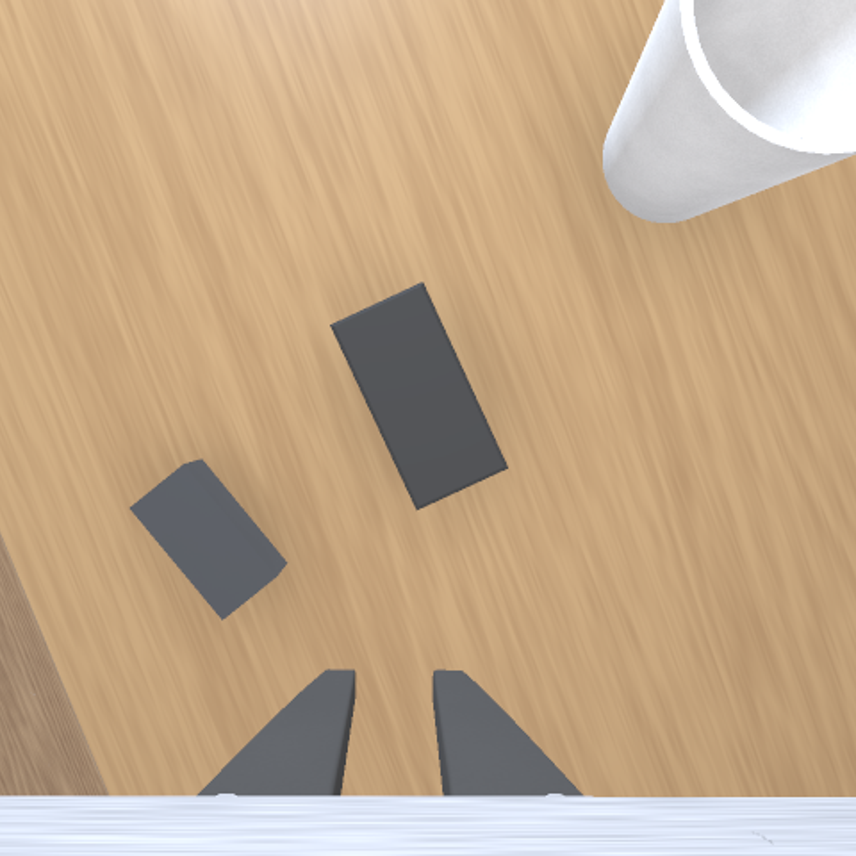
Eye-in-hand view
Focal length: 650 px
from the fingertips, is the cup under 5 in away
Reply YES or NO.
=> NO
In the approach direction, what's the distance between the fingertips and the spot at pixel (419, 232)? Use inches. Round it. Leave out the unit.
=> 5
how far forward along the gripper's pointing direction is the block at (419, 396) relative to the finger tips
Use inches. Round it. Leave out the unit.
=> 3
what's the forward distance to the block at (209, 537) from the fingertips along the approach axis
Use inches. Round it. Leave out the unit.
=> 4
up or down, gripper frame, gripper line to the spot at pixel (607, 783), how far
Use inches. Round it.
=> 4 down
How far forward along the gripper's pointing direction does the spot at pixel (626, 617) sit relative to the gripper's fingertips? Use inches. Round it. Leave out the unit.
=> 5
